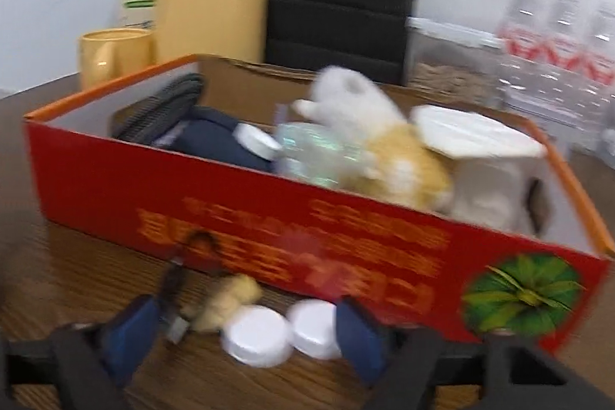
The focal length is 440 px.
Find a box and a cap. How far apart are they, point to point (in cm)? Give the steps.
Box: at (464, 281), depth ≈ 17.7 cm
Cap: at (255, 336), depth ≈ 18.9 cm
Gap in the image plane ≈ 9.7 cm
Depth gap = 18.9 - 17.7 = 1.2 cm
Total distance = sqrt(gap in the image plane^2 + depth gap^2) = sqrt(9.7^2 + 1.2^2) = 9.8 cm
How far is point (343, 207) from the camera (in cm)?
18.3
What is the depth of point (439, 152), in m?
0.23
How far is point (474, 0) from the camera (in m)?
0.53
